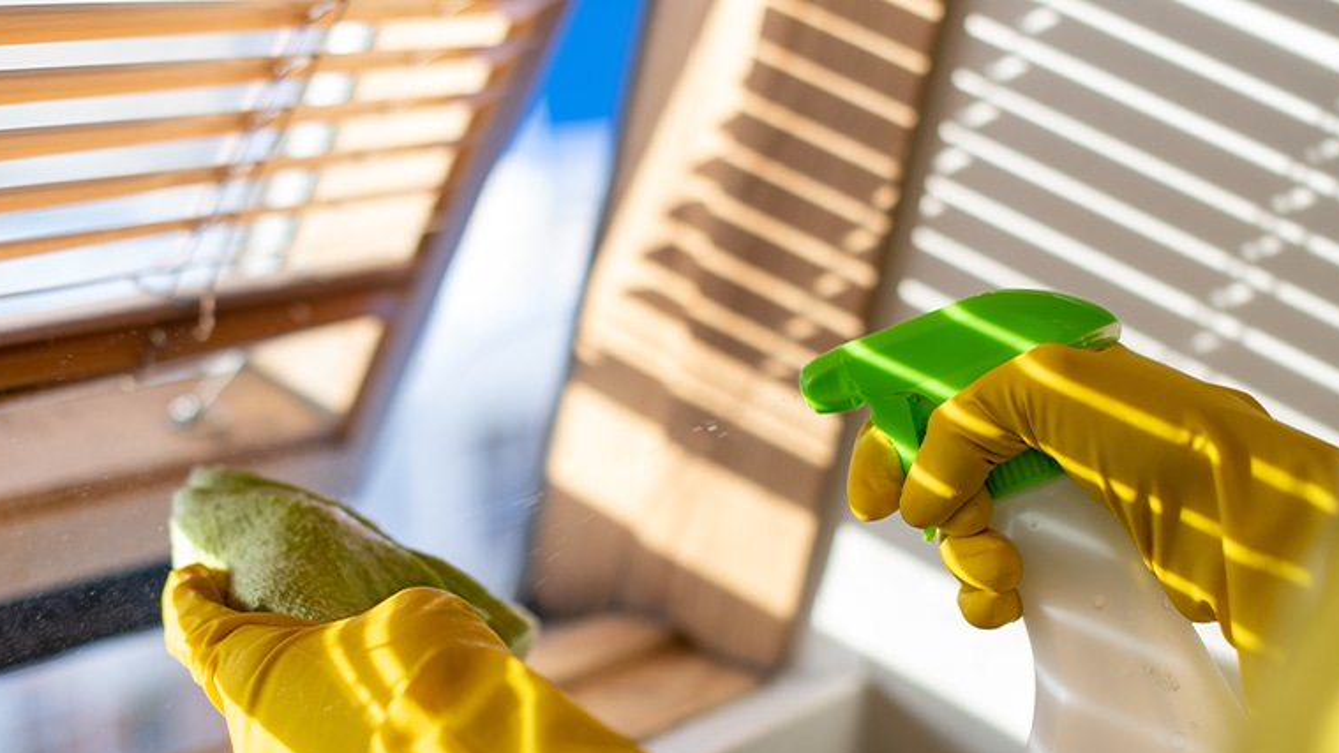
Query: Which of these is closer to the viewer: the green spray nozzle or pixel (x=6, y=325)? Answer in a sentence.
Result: The closer one is the green spray nozzle.
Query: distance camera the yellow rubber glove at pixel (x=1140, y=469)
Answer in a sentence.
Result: The camera is 61.7 centimetres from the yellow rubber glove at pixel (x=1140, y=469).
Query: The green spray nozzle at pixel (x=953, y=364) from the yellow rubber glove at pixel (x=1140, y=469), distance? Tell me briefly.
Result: 7.3 centimetres or so.
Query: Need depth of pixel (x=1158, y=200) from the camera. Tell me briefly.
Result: 89.8 centimetres, roughly.
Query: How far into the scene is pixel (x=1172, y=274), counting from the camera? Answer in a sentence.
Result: I'd estimate 89.9 centimetres.
